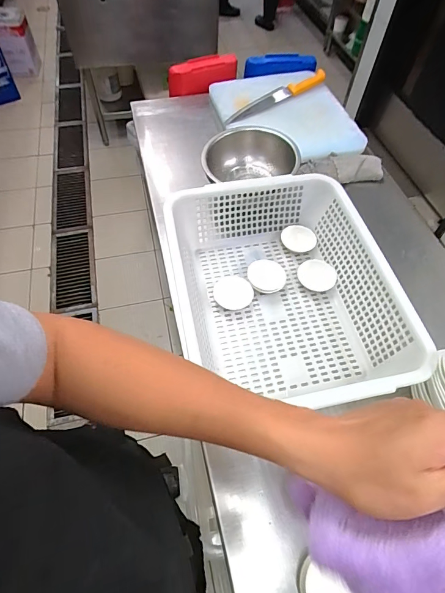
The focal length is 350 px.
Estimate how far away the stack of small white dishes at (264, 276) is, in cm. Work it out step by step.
Opposite edges: (247, 276), (286, 276)
True size ≈ 7.7 cm
Size in the image = 286 - 247 = 39 px
Depth = focal length * true size / size in the image = 350 * 7.7 / 39 = 69.1 cm
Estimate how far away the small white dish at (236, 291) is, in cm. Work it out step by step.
Opposite edges: (213, 293), (254, 293)
True size ≈ 7.8 cm
Size in the image = 254 - 213 = 41 px
Depth = focal length * true size / size in the image = 350 * 7.8 / 41 = 66.6 cm
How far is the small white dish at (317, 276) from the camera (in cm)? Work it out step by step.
Opposite edges: (297, 276), (337, 276)
True size ≈ 7.7 cm
Size in the image = 337 - 297 = 40 px
Depth = focal length * true size / size in the image = 350 * 7.7 / 40 = 67.4 cm
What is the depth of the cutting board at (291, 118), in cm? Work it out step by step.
Opposite edges: (209, 88), (365, 147)
True size ≈ 46.0 cm
Size in the image = sqrt((365 - 209)^2 + (147 - 88)^2) = 167 px
Depth = focal length * true size / size in the image = 350 * 46.0 / 167 = 96.4 cm
